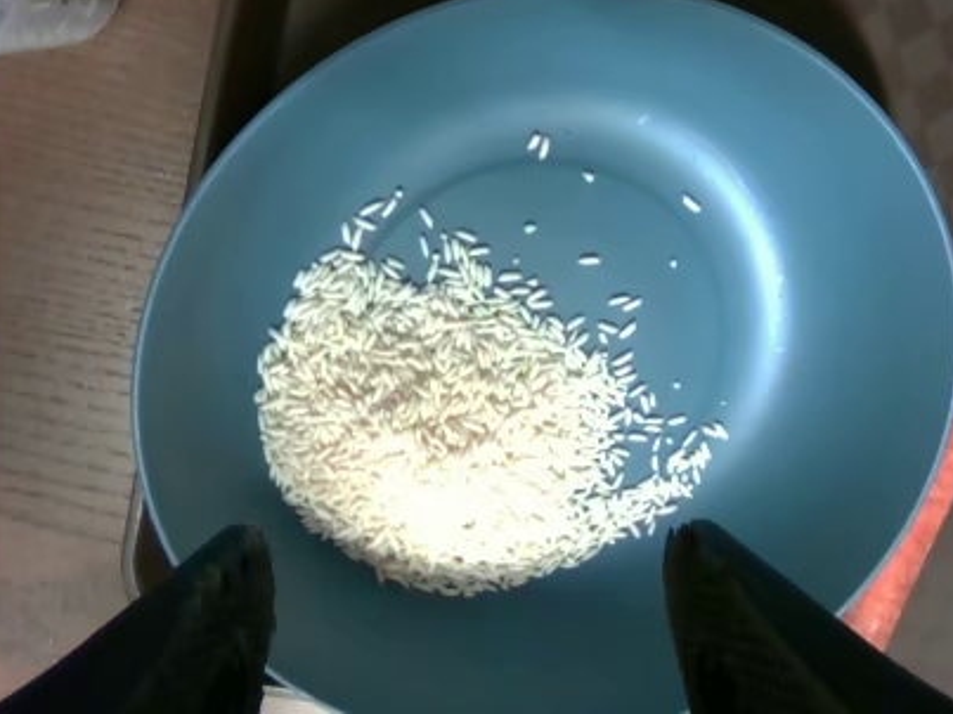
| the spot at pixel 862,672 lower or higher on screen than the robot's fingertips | lower |
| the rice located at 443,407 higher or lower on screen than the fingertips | higher |
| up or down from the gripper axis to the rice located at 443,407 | down |
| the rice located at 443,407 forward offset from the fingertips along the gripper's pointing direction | 11.6 centimetres |
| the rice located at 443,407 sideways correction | left 0.7 centimetres |
